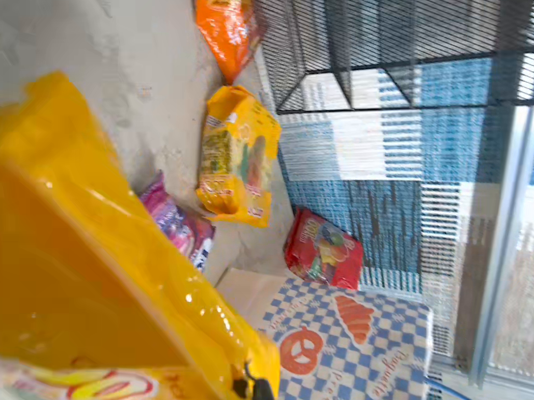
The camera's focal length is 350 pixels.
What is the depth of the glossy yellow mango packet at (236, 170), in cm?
42.5
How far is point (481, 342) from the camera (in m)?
0.75
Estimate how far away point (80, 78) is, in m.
0.31
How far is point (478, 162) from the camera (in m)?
0.57
